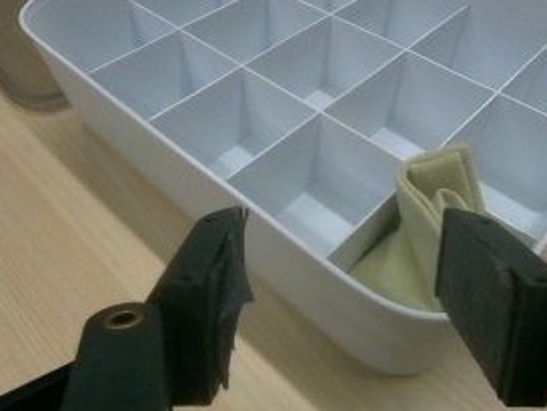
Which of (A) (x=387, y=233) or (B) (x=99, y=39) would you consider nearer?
(A) (x=387, y=233)

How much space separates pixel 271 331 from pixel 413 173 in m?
0.104

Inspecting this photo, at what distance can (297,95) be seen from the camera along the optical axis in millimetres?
315

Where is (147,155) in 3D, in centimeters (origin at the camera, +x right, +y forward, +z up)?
(-6.6, 23.5, 2.6)

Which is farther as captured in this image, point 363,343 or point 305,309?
point 305,309

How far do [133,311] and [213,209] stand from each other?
0.134 meters

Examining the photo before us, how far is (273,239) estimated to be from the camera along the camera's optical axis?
0.169 meters

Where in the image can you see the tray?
(179, 171)

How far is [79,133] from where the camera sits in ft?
1.046

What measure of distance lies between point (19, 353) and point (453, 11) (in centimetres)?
33.5

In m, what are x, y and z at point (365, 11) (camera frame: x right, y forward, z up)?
(0.067, 0.314, 0.142)

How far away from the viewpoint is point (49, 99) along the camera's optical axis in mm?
338

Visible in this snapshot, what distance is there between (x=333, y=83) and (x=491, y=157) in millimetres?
127

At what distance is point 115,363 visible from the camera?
0.196 ft

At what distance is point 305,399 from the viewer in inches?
7.74

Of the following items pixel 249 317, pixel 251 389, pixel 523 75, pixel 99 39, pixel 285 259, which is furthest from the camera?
pixel 99 39

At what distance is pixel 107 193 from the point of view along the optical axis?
0.923ft

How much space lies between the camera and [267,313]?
0.224m

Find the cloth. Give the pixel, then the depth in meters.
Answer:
(423, 219), 0.168 meters
